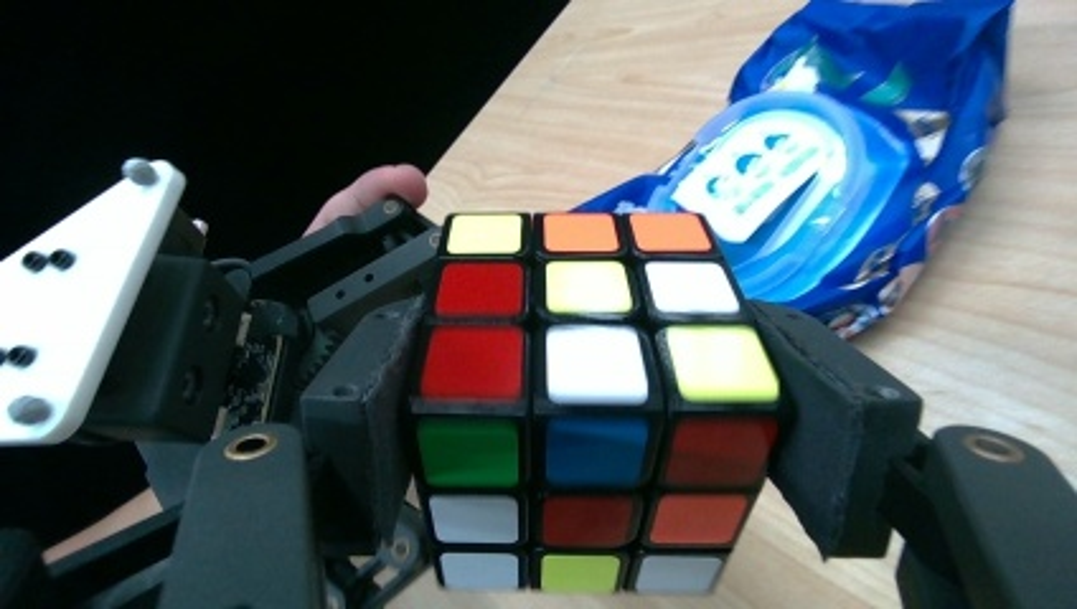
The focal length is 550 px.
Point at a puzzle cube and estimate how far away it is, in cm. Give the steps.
Position in the image: (590, 381)
Endpoints: (410, 403), (778, 403)
Apparent span = 778 - 410 = 368 px
Actual span ~ 5.3 cm
Depth = focal length * actual span / apparent span = 550 * 5.3 / 368 = 7.9 cm
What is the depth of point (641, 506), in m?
0.09
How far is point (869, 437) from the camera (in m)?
0.07
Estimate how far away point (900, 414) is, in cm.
6.7
